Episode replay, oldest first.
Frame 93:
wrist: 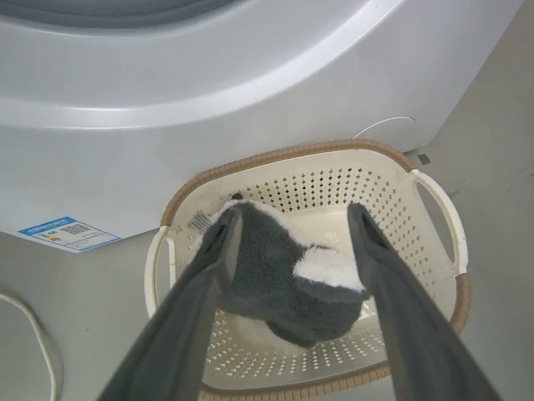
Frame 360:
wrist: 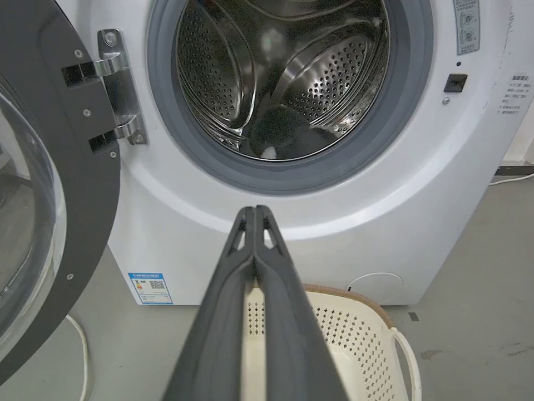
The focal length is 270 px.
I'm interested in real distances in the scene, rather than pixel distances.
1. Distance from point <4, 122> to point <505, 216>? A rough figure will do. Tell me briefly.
It's about 118 cm.
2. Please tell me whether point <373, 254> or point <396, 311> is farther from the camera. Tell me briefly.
Point <396, 311> is more distant.
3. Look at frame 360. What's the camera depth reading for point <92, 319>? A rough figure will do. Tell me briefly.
The depth is 59 cm.
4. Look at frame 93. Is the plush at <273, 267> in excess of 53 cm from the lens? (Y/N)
N
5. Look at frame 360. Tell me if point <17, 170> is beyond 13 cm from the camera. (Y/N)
Y
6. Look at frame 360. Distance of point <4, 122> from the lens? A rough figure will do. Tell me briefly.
The camera is 22 cm from point <4, 122>.
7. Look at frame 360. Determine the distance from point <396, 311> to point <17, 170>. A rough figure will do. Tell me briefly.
71 cm or so.
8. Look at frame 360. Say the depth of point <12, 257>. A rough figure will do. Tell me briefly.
26 cm from the camera.
